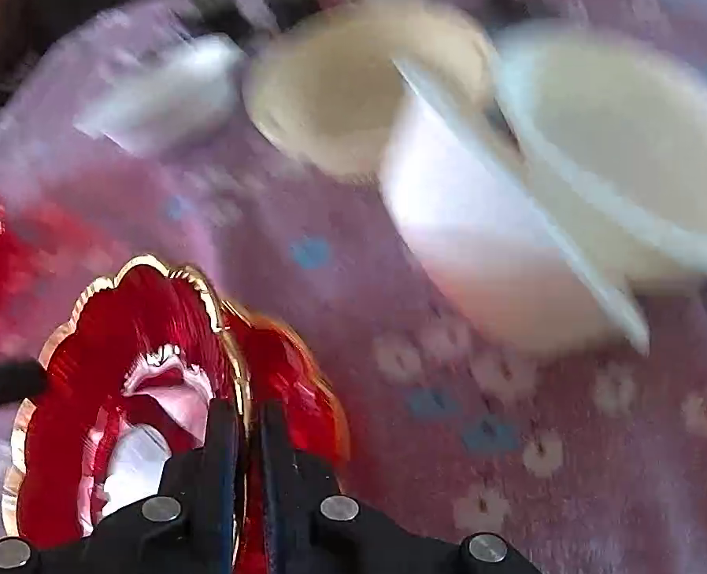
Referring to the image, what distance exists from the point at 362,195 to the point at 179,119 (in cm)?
15.4

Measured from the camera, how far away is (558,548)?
153mm

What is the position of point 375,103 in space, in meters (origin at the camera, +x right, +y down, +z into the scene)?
(0.019, -0.124, 0.314)

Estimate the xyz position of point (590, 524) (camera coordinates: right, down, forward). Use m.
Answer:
(0.097, 0.088, 0.155)

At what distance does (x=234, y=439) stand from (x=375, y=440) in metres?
0.106

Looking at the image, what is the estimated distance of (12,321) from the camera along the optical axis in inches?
11.18

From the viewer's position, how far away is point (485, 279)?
0.533 ft

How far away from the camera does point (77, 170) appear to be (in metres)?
0.372

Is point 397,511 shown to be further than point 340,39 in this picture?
No

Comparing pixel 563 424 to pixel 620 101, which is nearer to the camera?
pixel 563 424

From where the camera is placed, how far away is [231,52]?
315 millimetres

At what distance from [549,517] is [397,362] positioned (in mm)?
95

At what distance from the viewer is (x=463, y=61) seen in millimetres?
262

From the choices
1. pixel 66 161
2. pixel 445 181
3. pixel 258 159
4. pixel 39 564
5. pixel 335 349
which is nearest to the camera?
pixel 39 564

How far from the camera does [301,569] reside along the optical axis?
67 millimetres

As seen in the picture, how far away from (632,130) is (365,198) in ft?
0.544

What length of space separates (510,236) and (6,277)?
36.6 centimetres

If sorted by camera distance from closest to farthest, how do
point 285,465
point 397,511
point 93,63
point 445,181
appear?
1. point 285,465
2. point 445,181
3. point 397,511
4. point 93,63

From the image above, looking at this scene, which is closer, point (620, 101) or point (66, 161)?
point (620, 101)

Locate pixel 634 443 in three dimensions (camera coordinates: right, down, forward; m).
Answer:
(0.119, 0.061, 0.166)

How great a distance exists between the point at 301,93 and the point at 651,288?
24.9cm

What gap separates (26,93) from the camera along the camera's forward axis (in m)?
0.547

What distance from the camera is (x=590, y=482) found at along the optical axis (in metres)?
0.164
